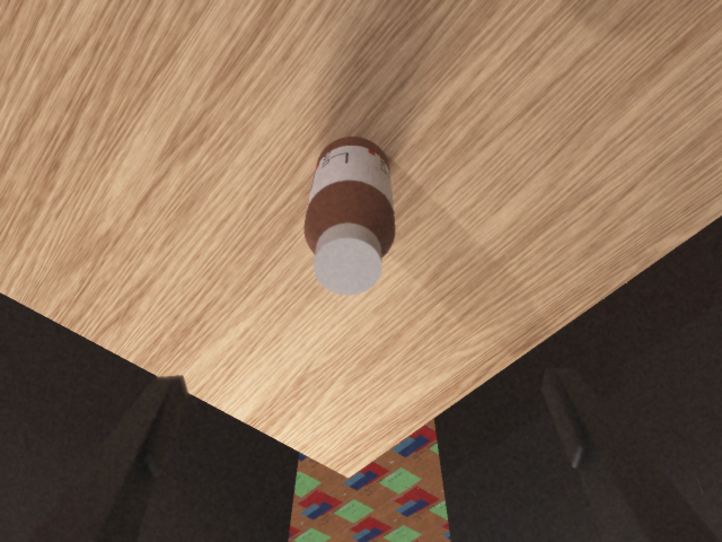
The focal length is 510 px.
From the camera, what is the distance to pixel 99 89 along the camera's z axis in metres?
0.29

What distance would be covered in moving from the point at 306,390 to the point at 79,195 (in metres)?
0.22

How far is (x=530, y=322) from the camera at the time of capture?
0.38 m

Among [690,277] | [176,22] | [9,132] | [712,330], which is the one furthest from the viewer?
[690,277]

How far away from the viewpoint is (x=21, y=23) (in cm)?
26.9

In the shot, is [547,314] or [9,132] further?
[547,314]

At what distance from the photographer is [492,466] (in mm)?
555

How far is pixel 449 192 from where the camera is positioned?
32.0 centimetres

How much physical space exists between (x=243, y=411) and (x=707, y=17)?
1.339 ft

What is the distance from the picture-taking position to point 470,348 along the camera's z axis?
1.283 feet

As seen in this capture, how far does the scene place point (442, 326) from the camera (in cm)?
38.0

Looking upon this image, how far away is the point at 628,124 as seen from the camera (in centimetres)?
29.5

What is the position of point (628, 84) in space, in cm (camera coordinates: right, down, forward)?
(14.7, -10.3, 28.3)

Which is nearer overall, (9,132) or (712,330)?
(9,132)

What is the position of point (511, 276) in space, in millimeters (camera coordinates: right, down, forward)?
(104, 3, 354)

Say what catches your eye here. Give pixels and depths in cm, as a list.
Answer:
- bottle [350, 215]: 23.2 cm

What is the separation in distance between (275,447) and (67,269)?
12.98 inches
